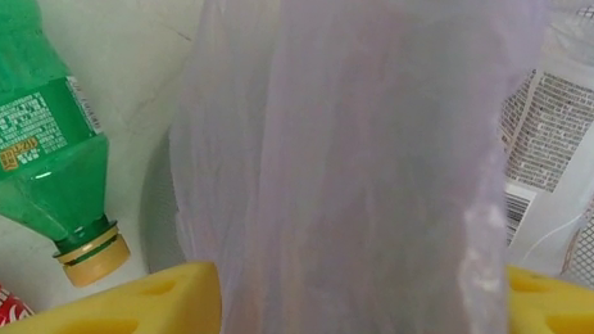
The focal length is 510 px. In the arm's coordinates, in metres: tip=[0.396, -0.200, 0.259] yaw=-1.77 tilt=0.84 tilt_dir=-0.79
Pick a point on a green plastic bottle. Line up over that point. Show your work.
Green plastic bottle: at (18, 126)
Going straight down, the gripper lands at: (339, 287)
Gap right in the picture ≈ -0.056 m
Gap up in the picture ≈ 0.050 m
Picture right, in the arm's axes = (cos(yaw), sin(yaw)) = (cos(-1.77), sin(-1.77)) = (-0.198, -0.980)
Picture up, in the arm's axes = (-sin(yaw), cos(yaw)) = (0.980, -0.198)
Move = gap right · picture right + gap up · picture up = -0.056 · (-0.198, -0.980) + 0.050 · (0.980, -0.198) = (0.060, 0.045) m
Goal = tip + move = (0.396, -0.200) + (0.060, 0.045) = (0.456, -0.155) m
Length of the move = √(0.060² + 0.045²) = 0.075 m
Already lined up (within 0.02 m)? 0.075 ≥ 0.02, so no
